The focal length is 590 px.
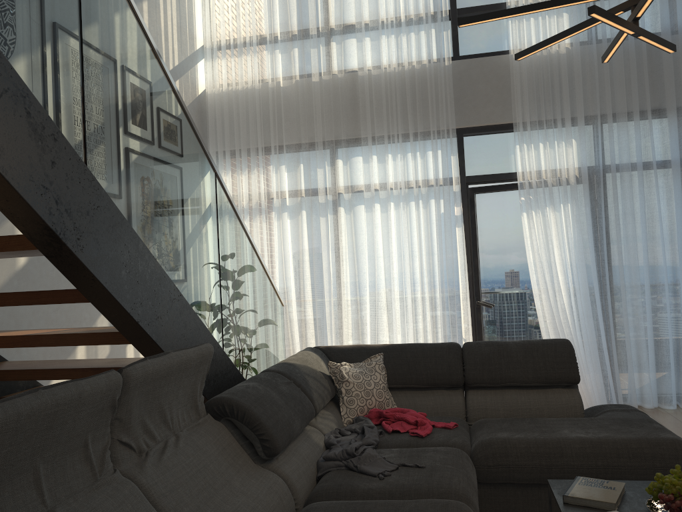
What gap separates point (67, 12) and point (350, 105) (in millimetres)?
3829

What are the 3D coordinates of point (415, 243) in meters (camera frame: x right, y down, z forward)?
(0.67, -0.11, 5.32)

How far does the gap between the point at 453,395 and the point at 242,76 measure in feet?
11.8

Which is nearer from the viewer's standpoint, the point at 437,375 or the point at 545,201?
the point at 437,375

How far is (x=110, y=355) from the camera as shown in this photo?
3943mm

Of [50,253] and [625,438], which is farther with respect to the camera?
[625,438]

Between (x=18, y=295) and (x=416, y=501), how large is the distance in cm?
158

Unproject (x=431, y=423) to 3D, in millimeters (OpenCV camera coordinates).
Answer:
(468, 859, 3040)

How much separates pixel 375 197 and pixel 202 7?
2556 mm

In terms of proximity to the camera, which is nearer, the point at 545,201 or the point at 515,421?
the point at 515,421

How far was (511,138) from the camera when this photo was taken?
17.6 ft

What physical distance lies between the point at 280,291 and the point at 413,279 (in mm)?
1207

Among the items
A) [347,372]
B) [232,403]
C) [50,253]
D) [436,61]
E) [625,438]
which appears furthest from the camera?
[436,61]

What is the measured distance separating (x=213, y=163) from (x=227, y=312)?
0.74 metres

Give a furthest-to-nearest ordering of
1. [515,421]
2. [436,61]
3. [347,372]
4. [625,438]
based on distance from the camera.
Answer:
[436,61], [347,372], [515,421], [625,438]

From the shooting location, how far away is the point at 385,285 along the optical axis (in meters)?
5.23

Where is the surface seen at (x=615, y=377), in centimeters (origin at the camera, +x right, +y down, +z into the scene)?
(225, 99, 484)

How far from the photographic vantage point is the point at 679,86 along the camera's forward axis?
4.84 m

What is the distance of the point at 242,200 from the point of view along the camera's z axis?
218 inches

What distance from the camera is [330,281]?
17.4ft

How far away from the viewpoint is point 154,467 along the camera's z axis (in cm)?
177

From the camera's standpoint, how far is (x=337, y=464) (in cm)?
250

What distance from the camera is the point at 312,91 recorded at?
5.40 m
